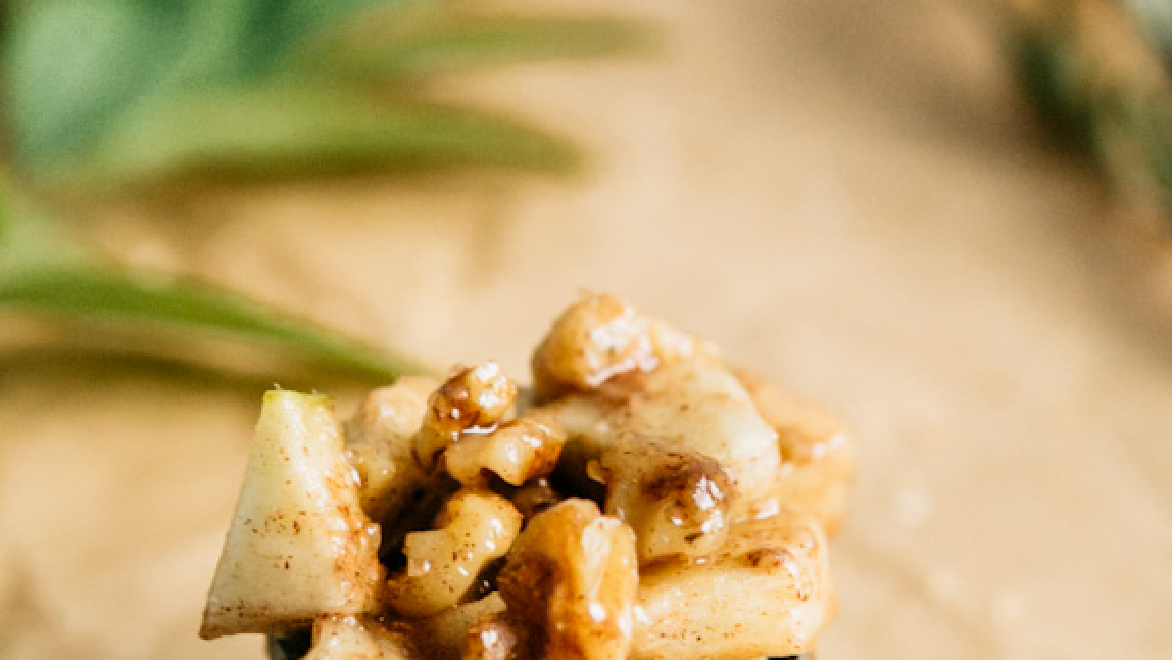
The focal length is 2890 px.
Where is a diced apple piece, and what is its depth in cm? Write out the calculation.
Pixel: (295, 528)
Endpoints: (280, 632), (315, 395)
Apparent size = sqrt((315 - 280)^2 + (632 - 395)^2) = 240 px
Actual size: about 1.8 cm
Depth = focal length * actual size / apparent size = 2890 * 1.8 / 240 = 21.7 cm
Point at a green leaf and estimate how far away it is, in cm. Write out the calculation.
Pixel: (311, 133)
Endpoints: (92, 150), (566, 142)
Apparent size = sqrt((566 - 92)^2 + (150 - 142)^2) = 474 px
Actual size: about 5.6 cm
Depth = focal length * actual size / apparent size = 2890 * 5.6 / 474 = 34.1 cm
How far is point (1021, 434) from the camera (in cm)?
31.6
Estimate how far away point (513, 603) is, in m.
0.219
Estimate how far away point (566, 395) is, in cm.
24.4
